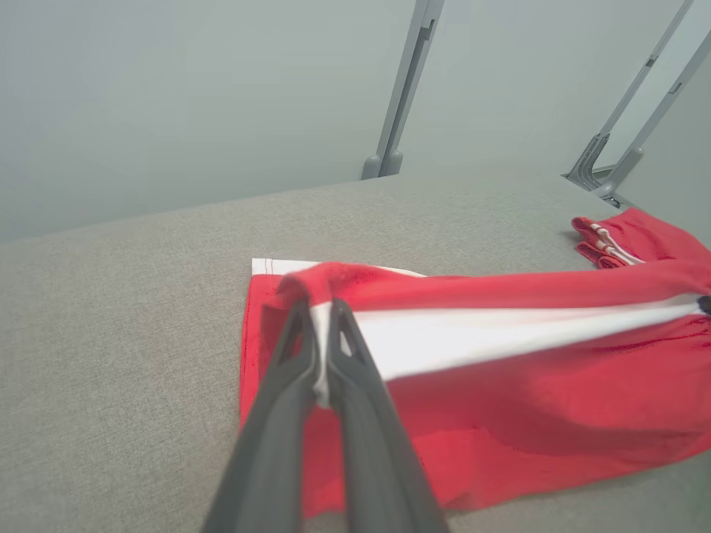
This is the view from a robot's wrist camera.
### Estimate the distance from the camera to the grey metal post at pixel (406, 82). Roughly is fine. Tell me briefly.
It's 71 cm away.

### In this photo, does the spot at (125, 330) lie less than 12 cm from the point the shot was taken from? Return a boolean.
false

### Checking: how far is the plain pale grey-green wall panel at pixel (77, 112) from my camera right now? Roughly is fine. Tell me briefly.
Estimated at 43 cm.

